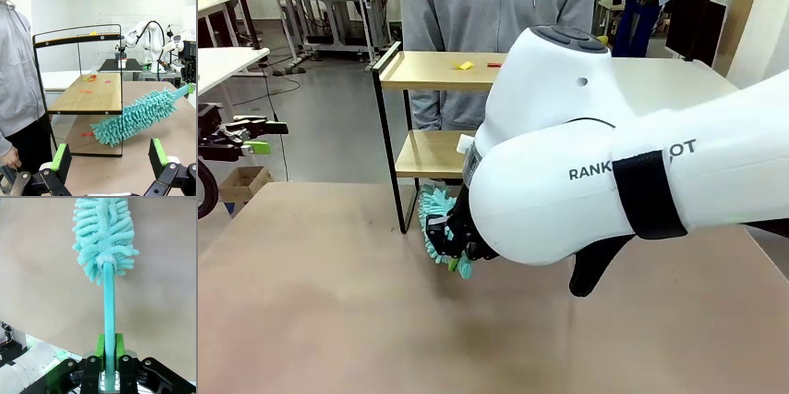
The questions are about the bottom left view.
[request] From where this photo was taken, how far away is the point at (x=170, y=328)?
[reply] 26 cm
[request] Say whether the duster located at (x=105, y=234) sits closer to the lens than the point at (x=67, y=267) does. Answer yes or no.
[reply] yes
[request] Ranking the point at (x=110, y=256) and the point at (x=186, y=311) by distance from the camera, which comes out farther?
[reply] the point at (x=186, y=311)
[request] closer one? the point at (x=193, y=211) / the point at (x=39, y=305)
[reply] the point at (x=193, y=211)
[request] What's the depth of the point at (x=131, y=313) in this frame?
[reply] 29 cm
